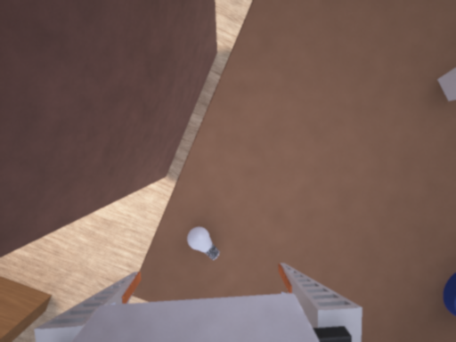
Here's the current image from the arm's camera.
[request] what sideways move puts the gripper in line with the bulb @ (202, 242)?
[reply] 1.7 cm left, roughly.
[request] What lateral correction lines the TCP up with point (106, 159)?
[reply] That's 25.2 cm left.
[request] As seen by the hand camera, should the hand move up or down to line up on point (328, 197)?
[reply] Direction: up.
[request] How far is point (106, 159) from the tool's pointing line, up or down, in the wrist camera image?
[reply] Moving 6.5 cm up aligns it.
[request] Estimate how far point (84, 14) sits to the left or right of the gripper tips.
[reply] Maybe 16.8 cm left.
